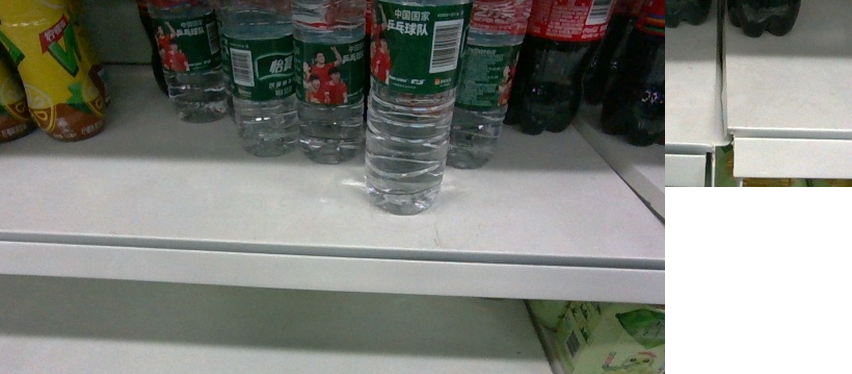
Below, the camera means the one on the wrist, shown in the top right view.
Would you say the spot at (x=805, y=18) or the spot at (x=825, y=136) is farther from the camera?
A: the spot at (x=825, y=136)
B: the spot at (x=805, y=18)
B
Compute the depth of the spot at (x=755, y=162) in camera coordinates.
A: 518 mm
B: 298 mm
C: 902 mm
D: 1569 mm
B
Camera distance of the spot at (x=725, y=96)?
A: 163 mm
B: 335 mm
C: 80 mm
B
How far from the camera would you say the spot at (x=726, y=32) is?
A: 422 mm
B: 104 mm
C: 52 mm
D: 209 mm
A
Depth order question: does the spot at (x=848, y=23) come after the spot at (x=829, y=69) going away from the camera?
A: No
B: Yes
B
